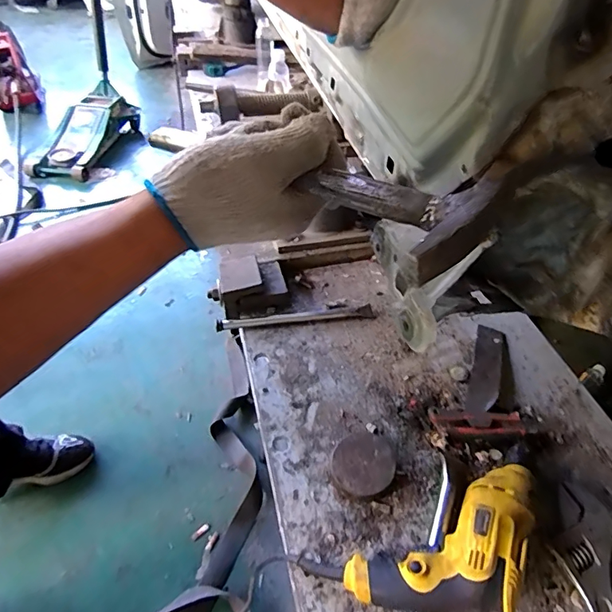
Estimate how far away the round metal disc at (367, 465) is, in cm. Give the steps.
Opposite edges: (364, 430), (364, 500)
True span ≈ 8.9 cm
Span in the image = 500 - 430 = 70 px
Focal length ≈ 460 px
Depth = focal length * true span / span in the image = 460 * 8.9 / 70 = 58.5 cm
